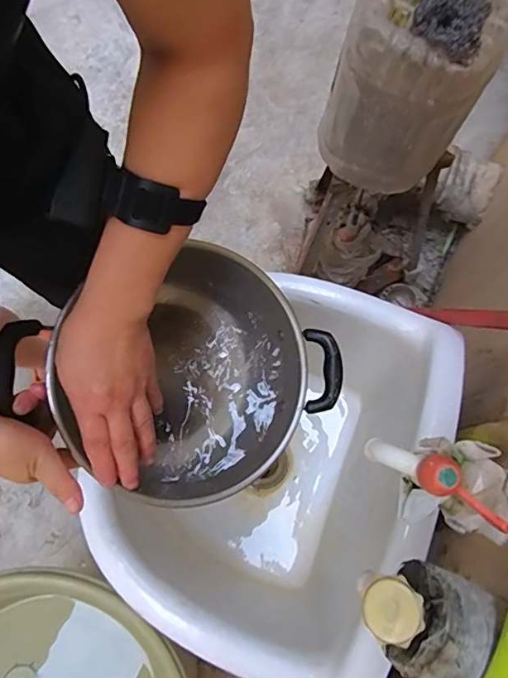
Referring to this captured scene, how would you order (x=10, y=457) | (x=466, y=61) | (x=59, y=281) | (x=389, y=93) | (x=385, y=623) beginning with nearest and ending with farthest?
(x=385, y=623)
(x=10, y=457)
(x=466, y=61)
(x=389, y=93)
(x=59, y=281)

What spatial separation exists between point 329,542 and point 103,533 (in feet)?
1.138

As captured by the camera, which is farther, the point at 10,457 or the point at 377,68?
the point at 377,68

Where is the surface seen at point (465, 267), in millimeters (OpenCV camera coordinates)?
(459, -157, 1062)

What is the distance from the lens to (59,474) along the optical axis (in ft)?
1.331

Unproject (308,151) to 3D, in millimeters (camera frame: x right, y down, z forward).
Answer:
(145, -503, 1304)

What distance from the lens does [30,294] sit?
1.218m

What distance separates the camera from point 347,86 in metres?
0.613

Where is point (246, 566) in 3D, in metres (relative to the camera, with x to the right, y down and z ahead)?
(-0.012, 0.350, 0.791)

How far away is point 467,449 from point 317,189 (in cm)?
88.4

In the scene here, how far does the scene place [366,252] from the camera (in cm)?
113.1

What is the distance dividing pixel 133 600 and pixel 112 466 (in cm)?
23.3

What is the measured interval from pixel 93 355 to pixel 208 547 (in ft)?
1.677

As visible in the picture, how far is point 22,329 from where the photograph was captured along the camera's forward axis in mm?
434

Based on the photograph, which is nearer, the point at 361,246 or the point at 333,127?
the point at 333,127

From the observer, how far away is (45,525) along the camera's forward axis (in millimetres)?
1075

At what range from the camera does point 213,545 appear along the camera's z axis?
2.635ft

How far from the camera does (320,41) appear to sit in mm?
1365

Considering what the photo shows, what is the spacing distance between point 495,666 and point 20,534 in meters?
1.005

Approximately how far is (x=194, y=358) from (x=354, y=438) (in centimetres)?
34.6

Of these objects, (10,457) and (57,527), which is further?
(57,527)

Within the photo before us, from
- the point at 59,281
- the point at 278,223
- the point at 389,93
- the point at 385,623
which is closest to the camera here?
the point at 385,623

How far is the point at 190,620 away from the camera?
22.05 inches
